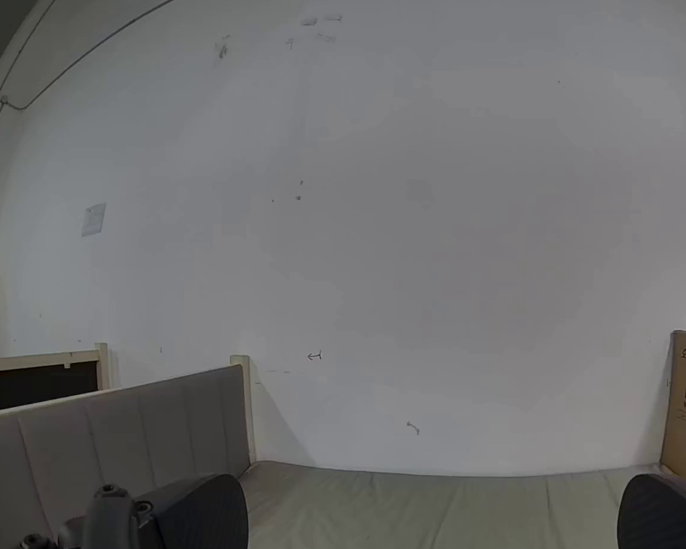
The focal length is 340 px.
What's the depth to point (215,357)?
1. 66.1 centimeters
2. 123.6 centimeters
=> 2
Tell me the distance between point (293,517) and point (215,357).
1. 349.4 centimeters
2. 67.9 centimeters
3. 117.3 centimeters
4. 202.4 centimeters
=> 2
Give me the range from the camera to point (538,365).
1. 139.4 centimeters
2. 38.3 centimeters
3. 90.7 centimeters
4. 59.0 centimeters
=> 3
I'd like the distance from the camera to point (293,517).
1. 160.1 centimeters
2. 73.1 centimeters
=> 2
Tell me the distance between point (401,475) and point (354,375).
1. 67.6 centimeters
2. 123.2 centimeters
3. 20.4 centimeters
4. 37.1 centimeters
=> 4
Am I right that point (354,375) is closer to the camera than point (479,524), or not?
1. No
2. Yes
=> 1
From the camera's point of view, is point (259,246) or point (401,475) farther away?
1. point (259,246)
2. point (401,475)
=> 1
